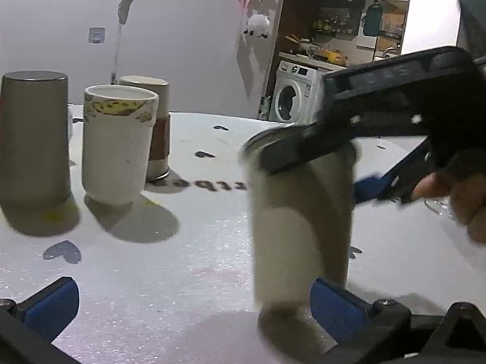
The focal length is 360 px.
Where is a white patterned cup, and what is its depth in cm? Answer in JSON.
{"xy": [119, 144], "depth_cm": 29.1}
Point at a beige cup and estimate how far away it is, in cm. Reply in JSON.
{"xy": [295, 227], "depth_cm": 18.3}
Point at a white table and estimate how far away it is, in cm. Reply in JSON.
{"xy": [175, 251], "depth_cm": 27.9}
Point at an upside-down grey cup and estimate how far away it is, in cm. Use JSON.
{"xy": [33, 144], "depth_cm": 28.1}
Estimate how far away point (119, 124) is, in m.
0.282
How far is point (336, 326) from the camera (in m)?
0.116
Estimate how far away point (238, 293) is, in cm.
24.4
